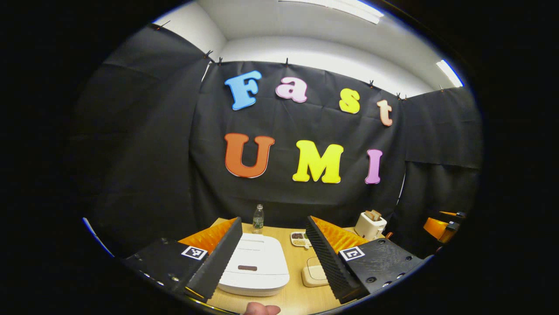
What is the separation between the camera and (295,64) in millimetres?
829

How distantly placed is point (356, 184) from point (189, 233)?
1230mm

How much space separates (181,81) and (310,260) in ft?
4.198

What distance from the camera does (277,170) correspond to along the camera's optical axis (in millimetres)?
837

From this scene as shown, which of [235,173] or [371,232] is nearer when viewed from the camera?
[371,232]

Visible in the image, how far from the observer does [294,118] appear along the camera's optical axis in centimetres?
84.4

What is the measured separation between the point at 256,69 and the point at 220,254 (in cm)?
112.3

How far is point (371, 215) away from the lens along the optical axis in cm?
60.4

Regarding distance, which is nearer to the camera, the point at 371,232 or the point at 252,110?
the point at 371,232

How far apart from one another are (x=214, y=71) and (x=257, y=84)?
38.3 centimetres

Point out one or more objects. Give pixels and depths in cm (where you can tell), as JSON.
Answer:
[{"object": "toaster", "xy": [370, 224], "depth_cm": 55.5}, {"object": "small divided dish", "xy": [299, 238], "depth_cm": 62.3}, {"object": "white rice cooker", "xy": [253, 267]}, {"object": "water bottle", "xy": [258, 218]}]

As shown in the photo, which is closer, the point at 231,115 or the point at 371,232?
the point at 371,232

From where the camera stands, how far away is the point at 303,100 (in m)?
0.832

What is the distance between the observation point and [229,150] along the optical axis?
2.692 feet

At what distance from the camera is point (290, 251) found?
519 mm

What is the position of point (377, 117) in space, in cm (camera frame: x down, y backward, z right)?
(-37.1, -84.1, 77.4)

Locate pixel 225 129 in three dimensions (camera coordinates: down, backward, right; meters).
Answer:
(-0.211, -0.826, -0.336)

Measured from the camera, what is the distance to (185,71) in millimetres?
563
